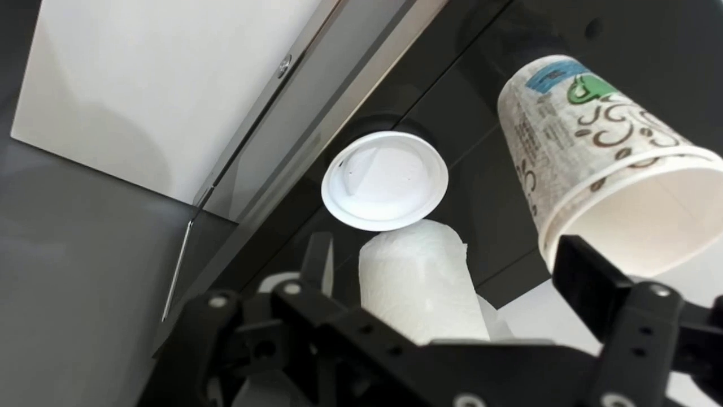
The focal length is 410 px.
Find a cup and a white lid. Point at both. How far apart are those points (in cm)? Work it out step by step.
Cup: at (598, 135), depth: about 19.5 cm
White lid: at (385, 180), depth: about 32.0 cm
Difference in the image plane: about 9.4 cm
Depth difference = 32.0 - 19.5 = 12.5 cm
Total distance = sqrt(difference in the image plane^2 + depth difference^2) = sqrt(9.4^2 + 12.5^2) = 15.6 cm
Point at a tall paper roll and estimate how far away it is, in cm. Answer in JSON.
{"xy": [421, 277], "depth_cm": 32.4}
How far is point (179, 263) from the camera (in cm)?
58.9
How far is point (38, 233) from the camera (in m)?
0.550
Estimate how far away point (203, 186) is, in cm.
67.7
